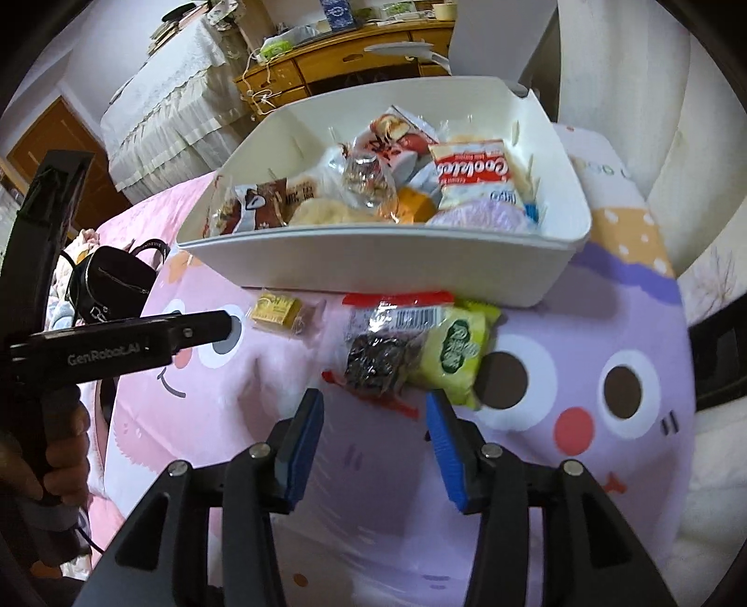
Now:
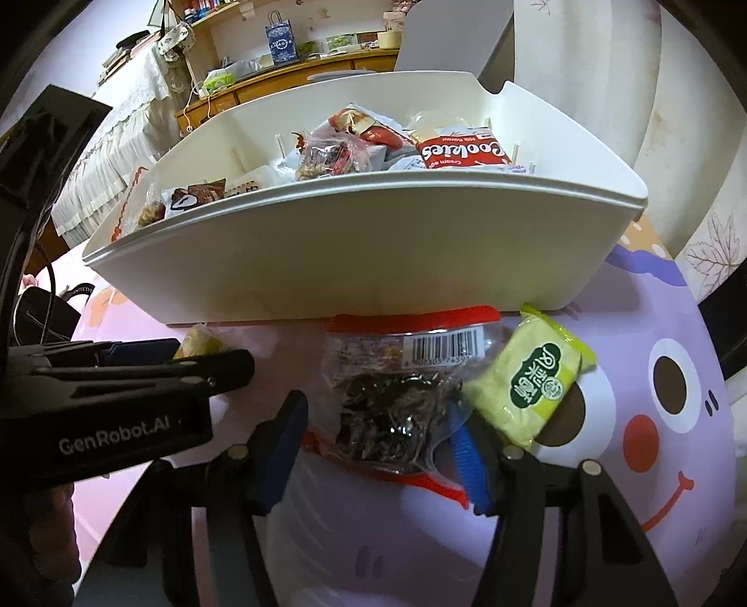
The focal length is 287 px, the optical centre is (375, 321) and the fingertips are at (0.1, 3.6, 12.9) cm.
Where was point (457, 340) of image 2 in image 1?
[424, 314]
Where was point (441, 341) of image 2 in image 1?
[415, 314]
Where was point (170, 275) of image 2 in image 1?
[247, 261]
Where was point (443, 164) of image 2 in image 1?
[450, 183]
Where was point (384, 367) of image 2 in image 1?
[378, 329]
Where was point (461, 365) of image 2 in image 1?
[423, 332]
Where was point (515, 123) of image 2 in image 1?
[529, 137]
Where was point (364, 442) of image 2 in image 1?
[360, 377]
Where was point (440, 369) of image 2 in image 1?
[410, 333]
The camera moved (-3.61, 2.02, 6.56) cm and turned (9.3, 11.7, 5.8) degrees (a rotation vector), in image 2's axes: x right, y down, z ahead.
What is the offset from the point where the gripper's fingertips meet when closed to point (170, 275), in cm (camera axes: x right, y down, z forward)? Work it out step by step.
Same point in image 1: (247, 261)
Lens distortion: large, but it mostly cancels out here
Without the rotation = (247, 261) rotated by (-9.3, -11.7, -5.8) degrees = (168, 322)
Disparity in y = 322 − 275 = 47 px
Pixels from centre = 322 − 321 = 1 px
Depth = (focal length × move down − pixels from centre × move ahead) ÷ disparity = (287 × 2.02 − 1 × 6.56) ÷ 47 = (579.74 − 6.56) ÷ 47 = 573.18 ÷ 47 = 12.2 cm
Right of the camera ≈ -10.8 cm
Down from the camera ≈ -2.4 cm
Offset = (right, down, depth) − fingertips = (-10.8, -2.4, 12.2) − (0.1, 3.6, 12.9) = (-10.9, -6.0, -0.7) cm
Between the fingers? no
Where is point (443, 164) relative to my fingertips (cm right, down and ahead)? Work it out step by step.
Same point in image 1: (450, 183)
Lens distortion: large, but it mostly cancels out here
Without the rotation = (450, 183) rotated by (-9.3, -11.7, -5.8) degrees = (376, 236)
Disparity in y = 236 − 164 = 72 px
Pixels from centre = 236 − 321 = -85 px
Depth = (focal length × move down − pixels from centre × move ahead) ÷ disparity = (287 × 2.02 − (-85) × 6.56) ÷ 72 = (579.74 − (-557.6)) ÷ 72 = 1137.34 ÷ 72 = 15.8 cm
Right of the camera ≈ 4.3 cm
Down from the camera ≈ -9.9 cm
Offset = (right, down, depth) − fingertips = (4.3, -9.9, 15.8) − (0.1, 3.6, 12.9) = (4.2, -13.5, 2.9) cm
Between the fingers? no
